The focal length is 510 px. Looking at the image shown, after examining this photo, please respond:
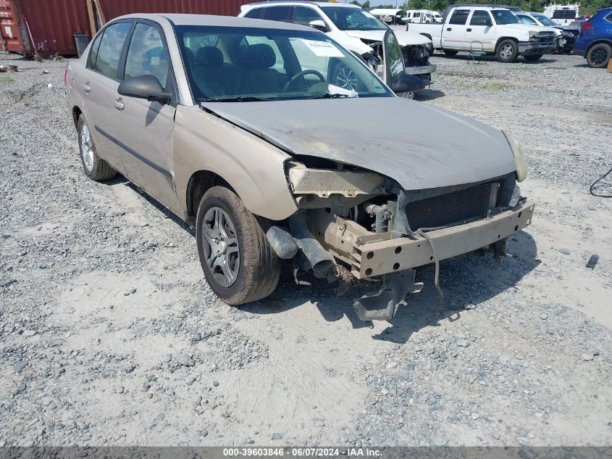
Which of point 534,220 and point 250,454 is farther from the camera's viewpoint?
point 534,220

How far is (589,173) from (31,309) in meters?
6.13

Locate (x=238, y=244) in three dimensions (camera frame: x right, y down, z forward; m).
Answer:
(-0.42, 0.09, 3.21)

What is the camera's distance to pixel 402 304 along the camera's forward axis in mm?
3576

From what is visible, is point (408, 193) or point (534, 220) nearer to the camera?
point (408, 193)

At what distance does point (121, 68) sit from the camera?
455 cm

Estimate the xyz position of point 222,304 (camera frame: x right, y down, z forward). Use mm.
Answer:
(-579, 524, 3545)

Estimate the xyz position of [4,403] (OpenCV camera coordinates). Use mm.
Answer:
(-1558, 899, 2637)

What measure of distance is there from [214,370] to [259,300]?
0.76 m

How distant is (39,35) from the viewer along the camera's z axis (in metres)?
17.8

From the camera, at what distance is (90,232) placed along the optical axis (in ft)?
15.1

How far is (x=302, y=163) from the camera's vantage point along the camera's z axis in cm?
288

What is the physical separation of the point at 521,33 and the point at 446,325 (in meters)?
17.5

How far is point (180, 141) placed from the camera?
11.7 ft

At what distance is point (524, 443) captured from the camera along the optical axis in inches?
96.3

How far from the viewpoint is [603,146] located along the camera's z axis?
750 centimetres

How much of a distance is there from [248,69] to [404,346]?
7.86ft

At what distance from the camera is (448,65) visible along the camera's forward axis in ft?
59.6

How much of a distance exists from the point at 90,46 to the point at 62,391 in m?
4.02

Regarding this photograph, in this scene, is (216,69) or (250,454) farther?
(216,69)

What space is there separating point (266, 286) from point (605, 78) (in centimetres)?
1513

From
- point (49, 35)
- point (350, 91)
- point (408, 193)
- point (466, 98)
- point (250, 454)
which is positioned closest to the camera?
point (250, 454)

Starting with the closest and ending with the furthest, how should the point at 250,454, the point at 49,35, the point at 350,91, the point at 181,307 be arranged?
the point at 250,454 → the point at 181,307 → the point at 350,91 → the point at 49,35
